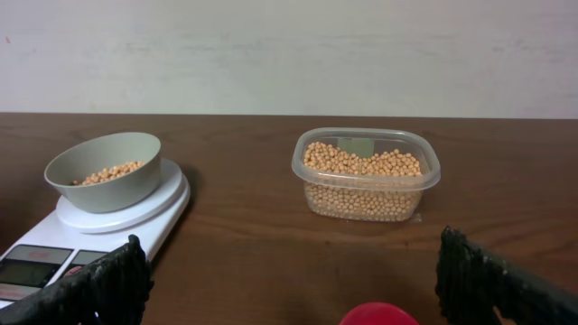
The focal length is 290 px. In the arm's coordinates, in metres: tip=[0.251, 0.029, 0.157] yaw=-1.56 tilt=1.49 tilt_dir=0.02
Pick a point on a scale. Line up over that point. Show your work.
Scale: at (77, 235)
Where the gripper would land: below the image
Error right in the image ≈ -0.235 m
Error up in the image ≈ 0.169 m
Image right, in the arm's axes = (cos(yaw), sin(yaw)) = (cos(-1.56), sin(-1.56)) = (0.011, -1.000)
Image up, in the arm's axes = (-sin(yaw), cos(yaw)) = (1.000, 0.011)
Move = error right × image right + error up × image up = -0.235 × (0.011, -1.000) + 0.169 × (1.000, 0.011) = (0.166, 0.237) m
Target = tip + move = (0.251, 0.029) + (0.166, 0.237) = (0.417, 0.266) m
Length of the move = √(0.166² + 0.237²) = 0.289 m
Already lined up (within 0.02 m)? 0.289 ≥ 0.02, so no
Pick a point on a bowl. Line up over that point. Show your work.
Bowl: at (109, 150)
Where the gripper would land: below the image
Error right in the image ≈ -0.235 m
Error up in the image ≈ 0.269 m
Image right, in the arm's axes = (cos(yaw), sin(yaw)) = (cos(-1.56), sin(-1.56)) = (0.011, -1.000)
Image up, in the arm's axes = (-sin(yaw), cos(yaw)) = (1.000, 0.011)
Move = error right × image right + error up × image up = -0.235 × (0.011, -1.000) + 0.269 × (1.000, 0.011) = (0.266, 0.238) m
Target = tip + move = (0.251, 0.029) + (0.266, 0.238) = (0.517, 0.267) m
Length of the move = √(0.266² + 0.238²) = 0.357 m
Already lined up (within 0.02 m)? 0.357 ≥ 0.02, so no
